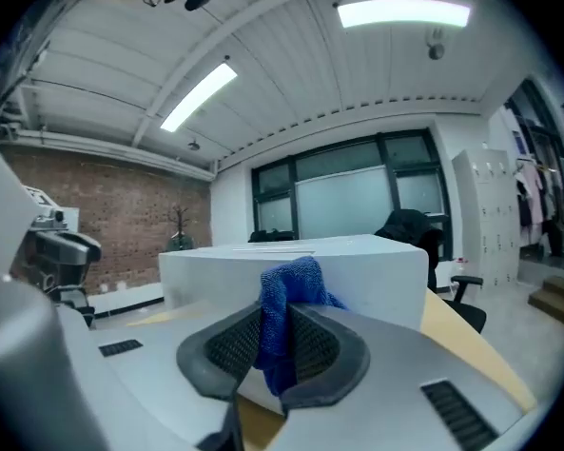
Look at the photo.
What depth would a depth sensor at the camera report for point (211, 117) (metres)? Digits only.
1.81

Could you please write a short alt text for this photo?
A robot gripper holds a piece of fabric in a room with a brick wall and large windows.

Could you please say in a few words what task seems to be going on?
Picking up or moving a cloth

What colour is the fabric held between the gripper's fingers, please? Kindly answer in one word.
Blue

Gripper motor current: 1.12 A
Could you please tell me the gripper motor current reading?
The gripper motor current is 1.12 A.

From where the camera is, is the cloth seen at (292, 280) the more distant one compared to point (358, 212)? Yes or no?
no

